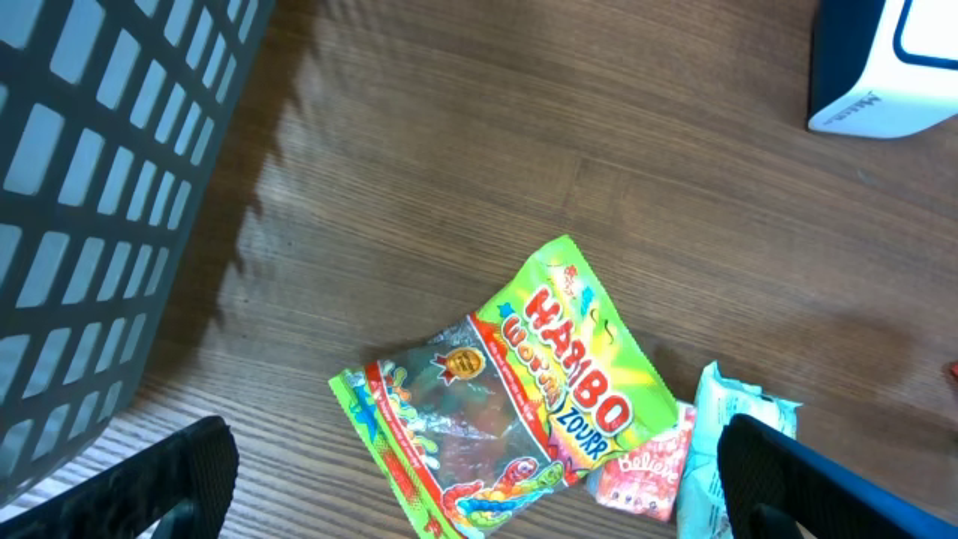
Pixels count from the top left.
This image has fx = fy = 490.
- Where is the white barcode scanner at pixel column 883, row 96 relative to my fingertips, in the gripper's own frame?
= Right by 0.261 m, up by 0.037 m, forward by 0.259 m.
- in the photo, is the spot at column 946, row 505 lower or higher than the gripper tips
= Lower.
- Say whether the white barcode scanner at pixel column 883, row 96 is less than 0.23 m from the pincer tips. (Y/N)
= N.
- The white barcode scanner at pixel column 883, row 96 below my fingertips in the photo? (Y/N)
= N.
